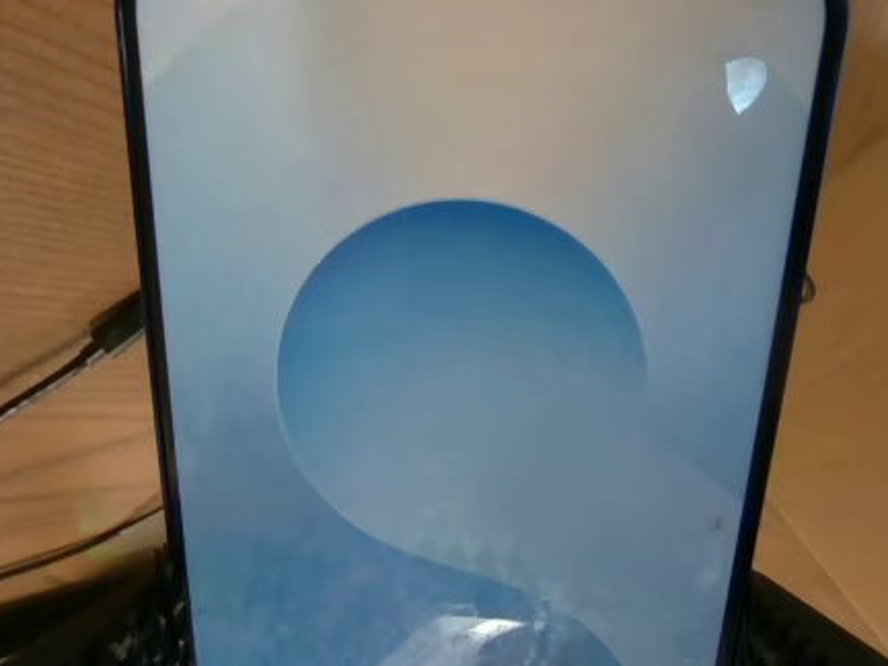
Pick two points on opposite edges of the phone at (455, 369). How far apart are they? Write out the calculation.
Physical span: about 7.1 cm
Endpoints: (153, 369), (784, 369)
Span in the image = 784 - 153 = 631 px
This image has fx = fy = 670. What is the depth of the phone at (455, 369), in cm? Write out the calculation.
Depth = focal length * physical span / span in the image = 670 * 7.1 / 631 = 7.5 cm
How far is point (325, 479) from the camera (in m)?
0.079
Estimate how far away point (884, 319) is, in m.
0.721
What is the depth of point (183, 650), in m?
0.086
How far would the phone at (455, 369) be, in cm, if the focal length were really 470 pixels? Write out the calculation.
Depth = focal length * physical span / span in the image = 470 * 7.1 / 631 = 5.3 cm
